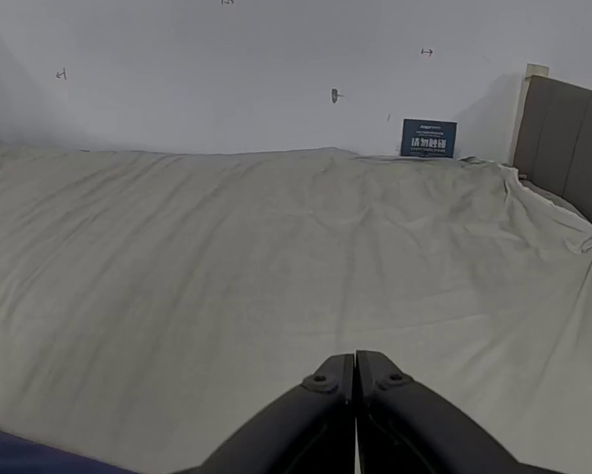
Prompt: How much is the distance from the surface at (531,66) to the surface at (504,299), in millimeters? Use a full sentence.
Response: Going straight from the surface at (531,66) to the surface at (504,299) covers 829 mm.

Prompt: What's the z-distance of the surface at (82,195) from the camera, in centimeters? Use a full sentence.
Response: Measured from the camera, the surface at (82,195) is 82.6 cm away.

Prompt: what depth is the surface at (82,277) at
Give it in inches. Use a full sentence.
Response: The distance between the lens and the surface at (82,277) is 22.0 in.

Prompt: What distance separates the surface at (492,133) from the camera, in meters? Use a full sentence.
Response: Seen from the camera, the surface at (492,133) lies at a depth of 1.071 m.

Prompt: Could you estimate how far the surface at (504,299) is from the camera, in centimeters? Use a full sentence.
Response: The surface at (504,299) is at a depth of 49.1 cm.

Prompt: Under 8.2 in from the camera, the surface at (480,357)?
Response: no

